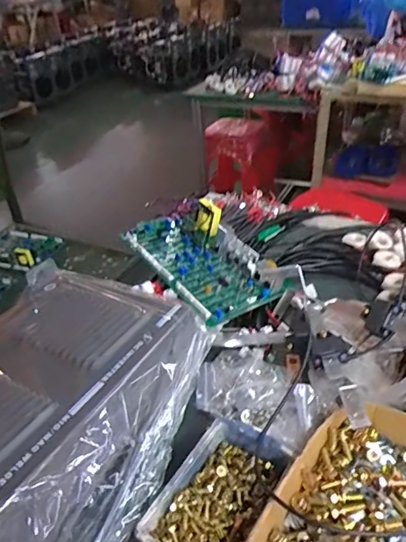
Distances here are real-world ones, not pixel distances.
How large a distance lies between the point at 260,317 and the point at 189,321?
19.0cm

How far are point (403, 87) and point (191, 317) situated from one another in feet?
4.219

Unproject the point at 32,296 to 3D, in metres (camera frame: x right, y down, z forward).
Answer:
(-0.202, 0.031, 0.541)

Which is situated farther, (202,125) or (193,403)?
(202,125)

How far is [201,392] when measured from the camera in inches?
21.01

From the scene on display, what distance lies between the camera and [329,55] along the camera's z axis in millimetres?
1658

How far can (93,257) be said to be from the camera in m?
1.353

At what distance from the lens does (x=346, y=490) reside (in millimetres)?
419

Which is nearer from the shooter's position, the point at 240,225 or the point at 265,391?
the point at 265,391

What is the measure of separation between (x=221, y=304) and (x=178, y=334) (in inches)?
7.14

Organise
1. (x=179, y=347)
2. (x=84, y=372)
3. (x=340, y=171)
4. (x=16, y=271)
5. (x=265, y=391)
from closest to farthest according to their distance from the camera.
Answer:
(x=84, y=372) < (x=179, y=347) < (x=265, y=391) < (x=16, y=271) < (x=340, y=171)

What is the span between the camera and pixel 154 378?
0.429 m

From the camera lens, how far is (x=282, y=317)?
651mm

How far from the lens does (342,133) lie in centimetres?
212.3

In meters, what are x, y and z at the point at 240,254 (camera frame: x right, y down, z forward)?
(0.058, -0.025, 0.706)

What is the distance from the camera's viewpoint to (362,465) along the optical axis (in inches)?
17.19

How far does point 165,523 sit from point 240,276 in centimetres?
36.7

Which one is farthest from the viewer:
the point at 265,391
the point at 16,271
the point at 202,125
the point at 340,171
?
the point at 202,125

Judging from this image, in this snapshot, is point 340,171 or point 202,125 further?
point 202,125

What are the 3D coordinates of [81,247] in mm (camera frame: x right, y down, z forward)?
(-379, -73, 1416)

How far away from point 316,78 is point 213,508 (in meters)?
1.618

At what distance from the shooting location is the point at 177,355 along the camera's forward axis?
46.1cm

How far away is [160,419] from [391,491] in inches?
8.86
